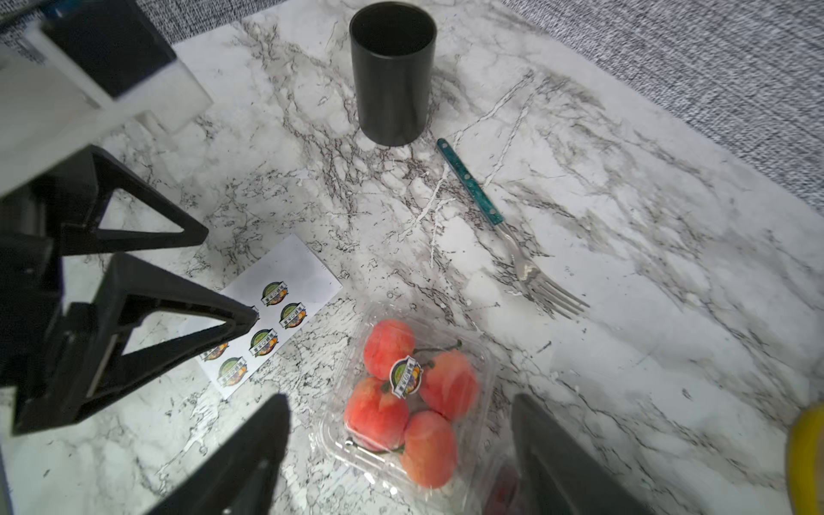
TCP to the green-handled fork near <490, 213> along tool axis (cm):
21.5
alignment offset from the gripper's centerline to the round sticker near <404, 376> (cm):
right: 0.1 / down: 7.1
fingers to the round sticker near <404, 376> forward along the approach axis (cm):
7.7
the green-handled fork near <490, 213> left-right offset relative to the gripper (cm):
right: 8.7
